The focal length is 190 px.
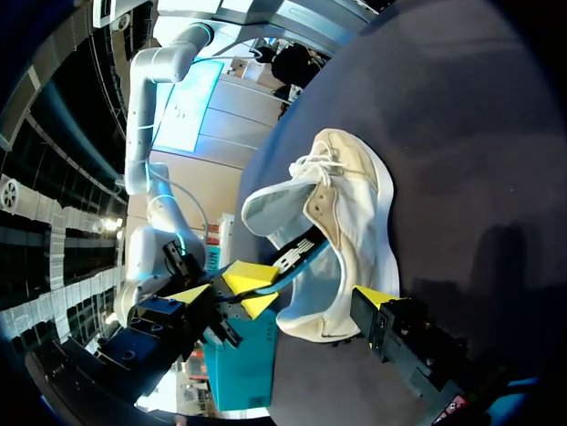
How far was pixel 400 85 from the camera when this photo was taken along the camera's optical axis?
198mm

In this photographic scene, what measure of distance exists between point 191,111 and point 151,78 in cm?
153.5

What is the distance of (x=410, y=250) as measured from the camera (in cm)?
17.1

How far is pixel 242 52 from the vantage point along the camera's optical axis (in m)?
2.12

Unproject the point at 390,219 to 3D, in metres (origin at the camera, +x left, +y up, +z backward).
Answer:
(-0.127, -0.007, -0.204)

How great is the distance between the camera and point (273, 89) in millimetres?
2732

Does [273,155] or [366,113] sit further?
[273,155]

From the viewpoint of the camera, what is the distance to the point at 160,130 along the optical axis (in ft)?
5.22

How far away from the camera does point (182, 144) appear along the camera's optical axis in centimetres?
173.2

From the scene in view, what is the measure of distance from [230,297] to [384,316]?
12.3 centimetres

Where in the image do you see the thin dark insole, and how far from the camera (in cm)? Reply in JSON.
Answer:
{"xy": [298, 255], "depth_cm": 15.4}

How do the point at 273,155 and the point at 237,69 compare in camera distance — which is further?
the point at 237,69

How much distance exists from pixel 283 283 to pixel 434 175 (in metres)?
0.19

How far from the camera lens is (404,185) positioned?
0.19m

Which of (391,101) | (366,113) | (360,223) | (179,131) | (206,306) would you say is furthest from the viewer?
(179,131)

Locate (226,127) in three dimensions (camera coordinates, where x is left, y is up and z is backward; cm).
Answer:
(75.7, 114.4, -231.3)

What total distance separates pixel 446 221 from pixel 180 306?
0.22 m

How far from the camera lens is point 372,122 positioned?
0.25 meters
